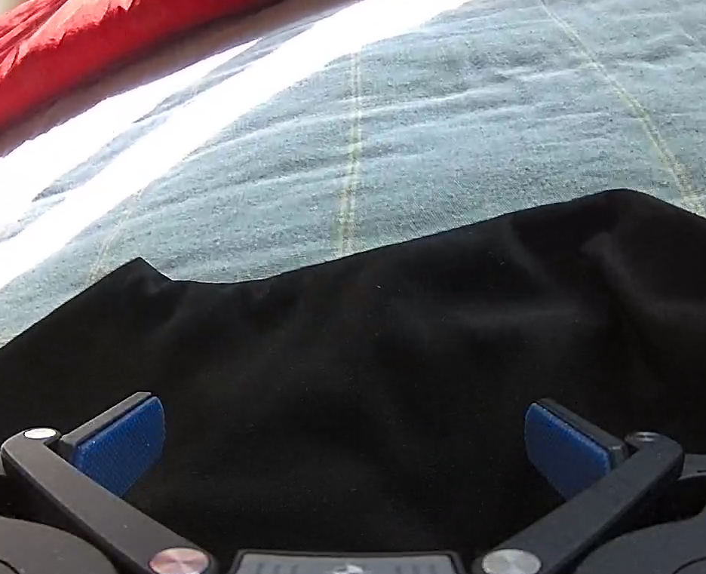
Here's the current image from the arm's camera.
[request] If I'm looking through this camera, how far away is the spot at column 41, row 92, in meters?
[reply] 0.647
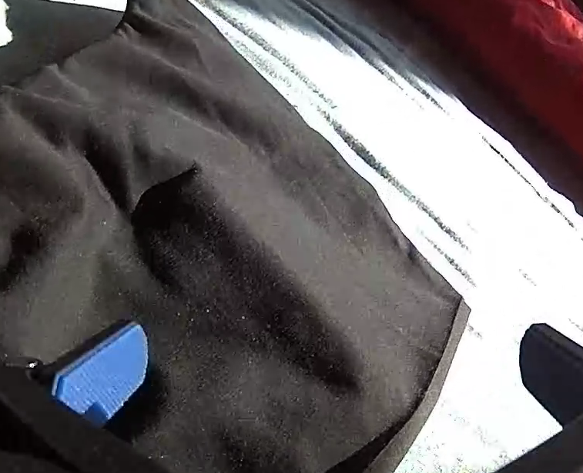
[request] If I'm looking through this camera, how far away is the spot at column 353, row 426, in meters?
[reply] 0.213
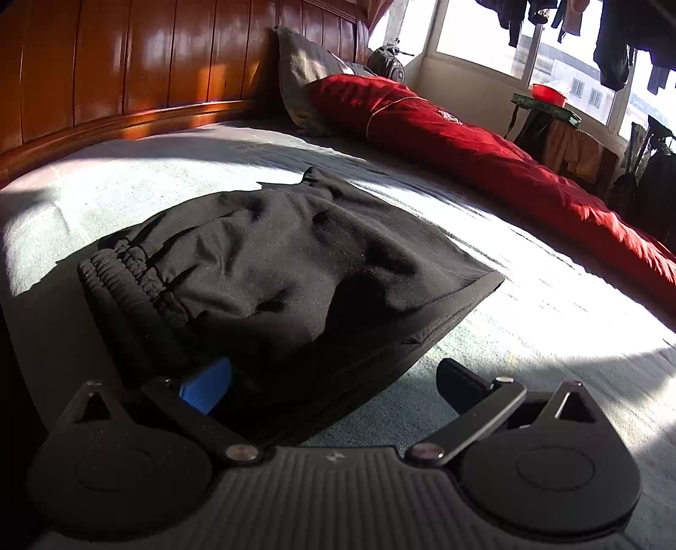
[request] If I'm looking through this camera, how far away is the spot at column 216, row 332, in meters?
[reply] 0.150
